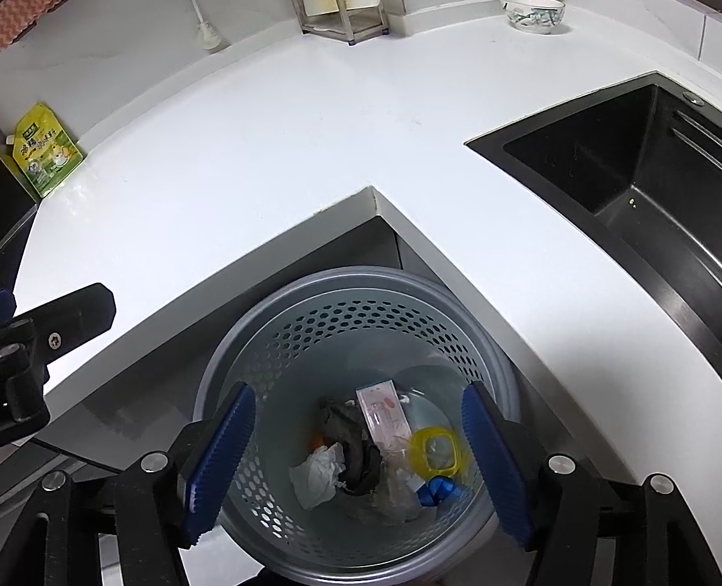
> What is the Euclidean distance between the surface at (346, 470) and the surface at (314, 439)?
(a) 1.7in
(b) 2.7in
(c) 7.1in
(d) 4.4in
(b)
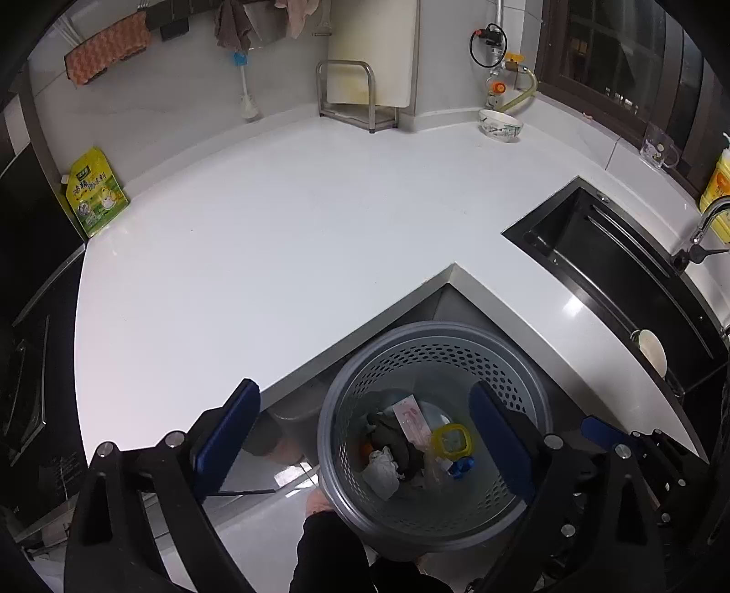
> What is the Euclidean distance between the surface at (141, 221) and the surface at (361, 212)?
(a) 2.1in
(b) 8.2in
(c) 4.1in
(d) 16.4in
(d)
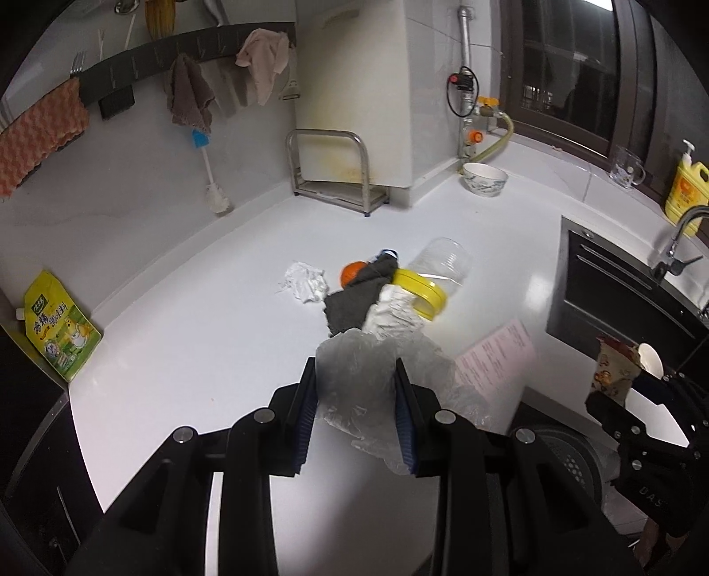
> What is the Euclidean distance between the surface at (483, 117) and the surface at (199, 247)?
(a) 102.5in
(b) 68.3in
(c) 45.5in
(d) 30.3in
(d)
